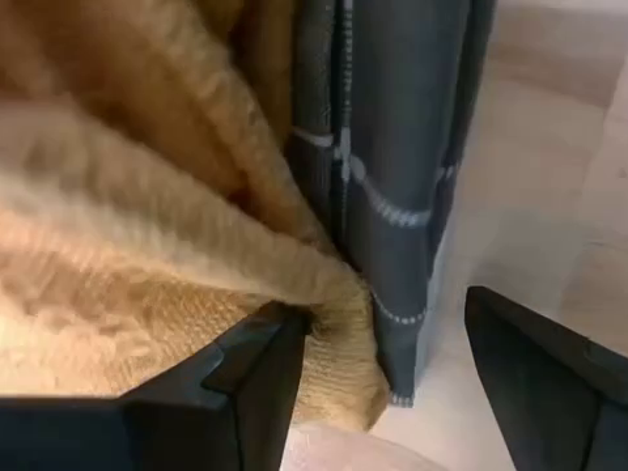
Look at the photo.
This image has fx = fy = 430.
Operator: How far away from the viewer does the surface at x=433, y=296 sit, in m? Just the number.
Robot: 0.116
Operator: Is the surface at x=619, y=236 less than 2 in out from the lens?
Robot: no
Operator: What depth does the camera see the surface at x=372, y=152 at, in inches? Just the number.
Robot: 3.6
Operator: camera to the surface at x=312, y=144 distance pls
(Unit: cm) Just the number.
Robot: 10.1
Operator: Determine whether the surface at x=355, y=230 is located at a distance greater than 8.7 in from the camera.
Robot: no
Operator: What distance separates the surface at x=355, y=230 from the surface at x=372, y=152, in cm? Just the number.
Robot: 2.1
